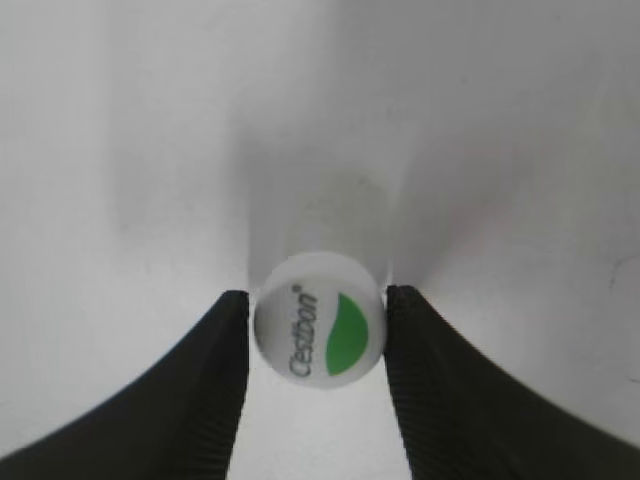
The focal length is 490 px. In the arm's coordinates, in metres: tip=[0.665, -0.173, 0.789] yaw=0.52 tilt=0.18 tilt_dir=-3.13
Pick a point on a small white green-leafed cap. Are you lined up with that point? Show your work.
Small white green-leafed cap: at (318, 333)
Spot straight below the gripper: (317, 324)
Gap right in the image: about 0.002 m
Gap up in the image: about 0.005 m
Image right, in the arm's axes = (cos(yaw), sin(yaw)) = (cos(0.52), sin(0.52)) = (0.868, 0.497)
Image up, in the arm's axes = (-sin(yaw), cos(yaw)) = (-0.497, 0.868)
Move = gap right * image right + gap up * image up = 0.002 * (0.868, 0.497) + 0.005 * (-0.497, 0.868) = (-0.001, 0.005) m
New position = tip + move = (0.665, -0.173) + (-0.001, 0.005) = (0.664, -0.168) m
Distance to move = sqrt((-0.001)^2 + 0.005^2) = 0.005 m
Lined up (within 0.02 m)? 0.005 < 0.02, so yes
